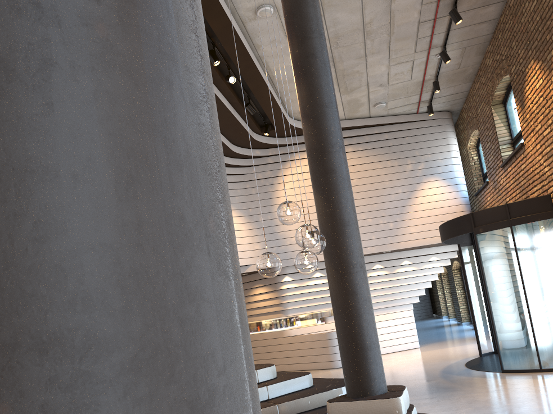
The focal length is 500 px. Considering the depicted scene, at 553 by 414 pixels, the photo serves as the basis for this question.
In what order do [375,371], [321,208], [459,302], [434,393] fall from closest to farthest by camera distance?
[375,371]
[321,208]
[434,393]
[459,302]

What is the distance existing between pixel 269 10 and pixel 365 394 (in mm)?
5916

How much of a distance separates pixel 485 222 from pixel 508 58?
2.99m

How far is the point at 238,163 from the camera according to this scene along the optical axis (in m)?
12.7

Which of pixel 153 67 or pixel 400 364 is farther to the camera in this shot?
pixel 400 364

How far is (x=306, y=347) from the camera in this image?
12502 millimetres

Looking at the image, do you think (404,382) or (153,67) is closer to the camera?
(153,67)

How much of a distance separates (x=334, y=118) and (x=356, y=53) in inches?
209

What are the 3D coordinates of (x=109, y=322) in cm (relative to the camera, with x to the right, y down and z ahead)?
(-9, 6, 25)

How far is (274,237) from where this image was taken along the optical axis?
41.4 ft

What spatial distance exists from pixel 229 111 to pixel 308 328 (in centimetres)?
615

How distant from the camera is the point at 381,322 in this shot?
536 inches

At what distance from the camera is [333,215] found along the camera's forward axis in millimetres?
4617

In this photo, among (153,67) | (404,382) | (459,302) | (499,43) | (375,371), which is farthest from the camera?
(459,302)

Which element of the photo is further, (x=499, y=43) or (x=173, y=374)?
(x=499, y=43)

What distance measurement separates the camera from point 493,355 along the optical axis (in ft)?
33.5

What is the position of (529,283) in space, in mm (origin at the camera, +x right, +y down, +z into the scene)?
(4088, 1245, 7965)

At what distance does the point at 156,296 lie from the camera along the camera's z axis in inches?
10.7

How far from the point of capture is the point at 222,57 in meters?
8.85

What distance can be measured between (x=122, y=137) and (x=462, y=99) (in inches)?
539

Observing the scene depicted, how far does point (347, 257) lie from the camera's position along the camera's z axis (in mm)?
4524

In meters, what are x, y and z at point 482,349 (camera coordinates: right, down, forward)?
(4.41, 3.03, 10.37)

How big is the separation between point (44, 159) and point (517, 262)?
889 centimetres
